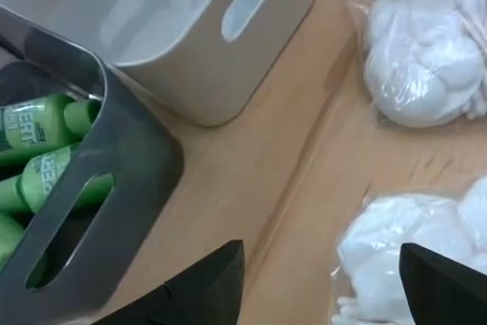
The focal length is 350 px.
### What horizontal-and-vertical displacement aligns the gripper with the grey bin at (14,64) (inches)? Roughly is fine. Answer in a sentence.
The end effector points straight at the grey bin at (14,64) after shifting 8 inches to the left and 2 inches up.

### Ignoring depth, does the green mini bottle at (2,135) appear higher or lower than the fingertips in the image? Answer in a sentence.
In the image, the green mini bottle at (2,135) appears higher than the fingertips.

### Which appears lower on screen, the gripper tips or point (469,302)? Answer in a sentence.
In the picture, point (469,302) appears lower than the gripper tips.

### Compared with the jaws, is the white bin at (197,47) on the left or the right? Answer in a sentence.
With respect to the fingers, the white bin at (197,47) is located on the left.

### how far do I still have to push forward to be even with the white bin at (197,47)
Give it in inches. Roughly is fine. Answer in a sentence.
In the gripper's forward direction, the gap from the tips to the white bin at (197,47) measures 2 inches.

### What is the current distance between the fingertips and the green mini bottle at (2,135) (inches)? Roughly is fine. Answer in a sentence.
Right now, the green mini bottle at (2,135) is 8 inches from the gripper tips.

